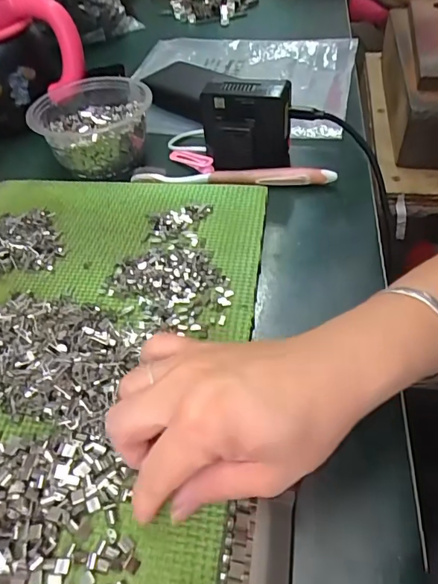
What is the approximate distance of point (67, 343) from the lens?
0.287 metres

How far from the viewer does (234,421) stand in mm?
191

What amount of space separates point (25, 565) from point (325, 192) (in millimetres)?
350

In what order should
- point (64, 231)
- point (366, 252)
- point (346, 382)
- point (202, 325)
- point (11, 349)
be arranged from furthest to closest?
point (64, 231)
point (366, 252)
point (202, 325)
point (11, 349)
point (346, 382)

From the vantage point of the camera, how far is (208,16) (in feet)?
2.496

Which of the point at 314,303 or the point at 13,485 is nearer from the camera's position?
the point at 13,485

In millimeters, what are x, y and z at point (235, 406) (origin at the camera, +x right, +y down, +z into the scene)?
(7, 47, 192)

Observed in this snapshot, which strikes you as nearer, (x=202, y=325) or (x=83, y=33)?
(x=202, y=325)

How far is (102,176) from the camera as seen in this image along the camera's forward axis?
17.86 inches

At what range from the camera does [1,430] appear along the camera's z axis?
0.896ft

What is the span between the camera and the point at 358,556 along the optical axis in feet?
0.730

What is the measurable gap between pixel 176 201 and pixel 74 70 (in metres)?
0.206

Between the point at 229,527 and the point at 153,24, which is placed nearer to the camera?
the point at 229,527

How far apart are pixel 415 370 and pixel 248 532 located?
11.0 cm

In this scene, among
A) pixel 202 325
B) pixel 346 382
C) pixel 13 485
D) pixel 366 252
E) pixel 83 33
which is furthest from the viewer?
pixel 83 33

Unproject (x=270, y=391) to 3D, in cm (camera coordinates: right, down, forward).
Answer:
(2.2, 4.2, 19.8)

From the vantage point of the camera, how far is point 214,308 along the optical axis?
12.67 inches

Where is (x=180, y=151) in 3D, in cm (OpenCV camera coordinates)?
(-3.9, -14.1, 46.9)

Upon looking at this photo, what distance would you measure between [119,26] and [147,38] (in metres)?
0.048

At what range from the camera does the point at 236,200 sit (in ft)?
1.332

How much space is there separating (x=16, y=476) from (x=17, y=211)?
256mm

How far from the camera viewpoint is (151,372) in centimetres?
22.9

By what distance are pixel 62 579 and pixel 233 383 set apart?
12.4 centimetres
